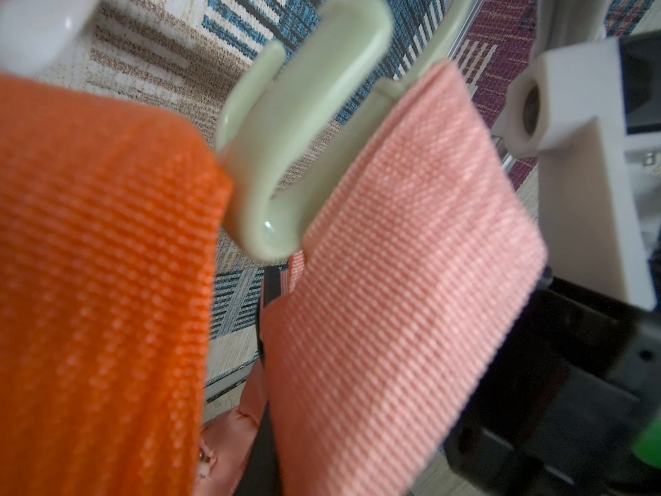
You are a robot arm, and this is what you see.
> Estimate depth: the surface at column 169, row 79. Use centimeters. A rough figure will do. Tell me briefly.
Estimated at 21 centimetres.
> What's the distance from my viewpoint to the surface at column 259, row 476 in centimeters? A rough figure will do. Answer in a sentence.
It's 6 centimetres away.
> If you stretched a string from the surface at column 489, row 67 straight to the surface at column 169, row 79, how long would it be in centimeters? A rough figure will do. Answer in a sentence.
I get 52 centimetres.
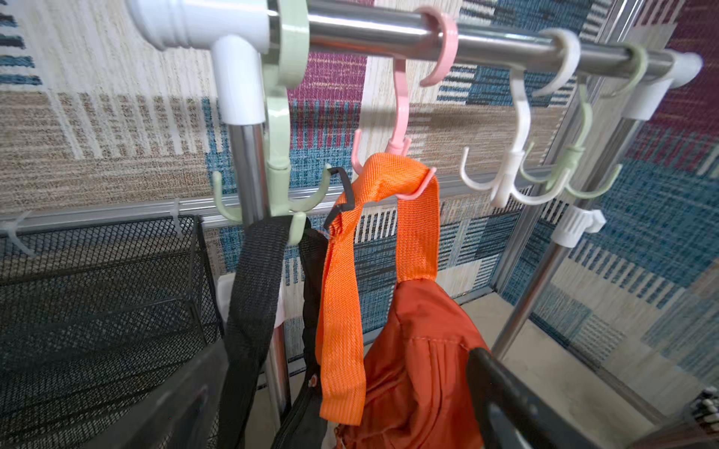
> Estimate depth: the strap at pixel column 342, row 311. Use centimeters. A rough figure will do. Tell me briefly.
Estimated at 18 centimetres.
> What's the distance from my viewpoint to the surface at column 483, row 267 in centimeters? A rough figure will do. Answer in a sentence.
It's 77 centimetres away.
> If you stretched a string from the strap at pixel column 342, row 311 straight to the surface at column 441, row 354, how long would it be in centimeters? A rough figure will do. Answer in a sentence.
I get 11 centimetres.
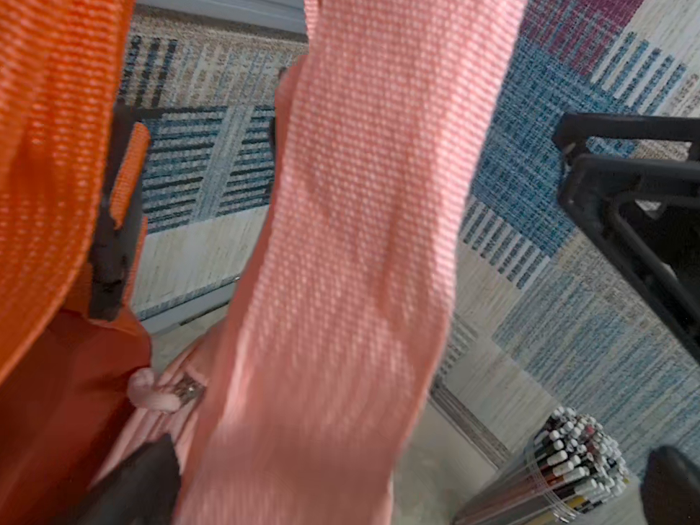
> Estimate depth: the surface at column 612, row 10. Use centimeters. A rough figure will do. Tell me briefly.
Estimated at 47 centimetres.
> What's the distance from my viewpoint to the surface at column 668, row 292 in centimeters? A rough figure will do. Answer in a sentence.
It's 12 centimetres away.
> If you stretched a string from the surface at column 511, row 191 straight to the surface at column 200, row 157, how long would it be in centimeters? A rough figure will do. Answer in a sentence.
I get 37 centimetres.
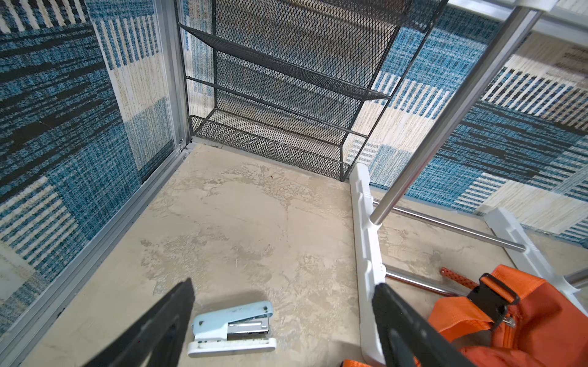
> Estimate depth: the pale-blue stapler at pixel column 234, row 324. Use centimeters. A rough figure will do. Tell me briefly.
Estimated at 26 centimetres.
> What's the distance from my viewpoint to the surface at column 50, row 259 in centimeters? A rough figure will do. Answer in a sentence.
It's 30 centimetres away.
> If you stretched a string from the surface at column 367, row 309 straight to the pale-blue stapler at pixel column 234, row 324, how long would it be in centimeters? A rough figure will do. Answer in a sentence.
I get 19 centimetres.
